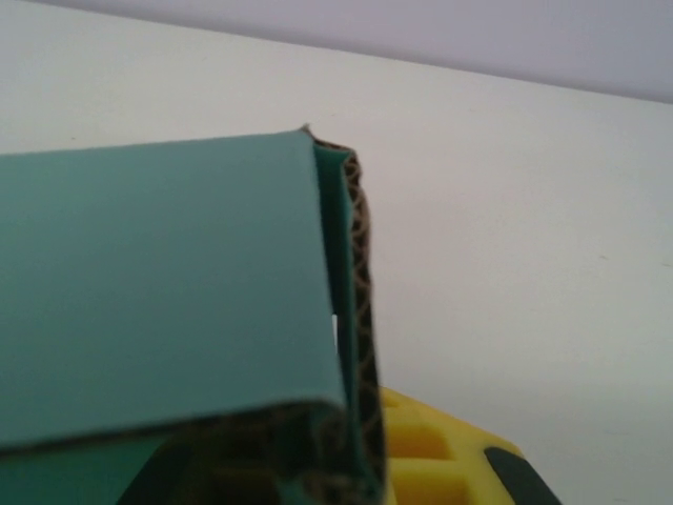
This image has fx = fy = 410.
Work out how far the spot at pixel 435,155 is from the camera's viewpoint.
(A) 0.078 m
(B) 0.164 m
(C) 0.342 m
(C) 0.342 m
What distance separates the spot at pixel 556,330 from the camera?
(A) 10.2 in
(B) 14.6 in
(A) 10.2 in
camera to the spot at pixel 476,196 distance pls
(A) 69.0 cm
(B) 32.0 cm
(B) 32.0 cm
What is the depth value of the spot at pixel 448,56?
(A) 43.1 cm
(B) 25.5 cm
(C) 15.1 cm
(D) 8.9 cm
(A) 43.1 cm
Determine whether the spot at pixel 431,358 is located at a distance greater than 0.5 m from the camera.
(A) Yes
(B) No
(B) No
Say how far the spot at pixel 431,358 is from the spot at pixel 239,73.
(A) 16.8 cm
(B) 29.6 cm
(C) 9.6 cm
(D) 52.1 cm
(B) 29.6 cm
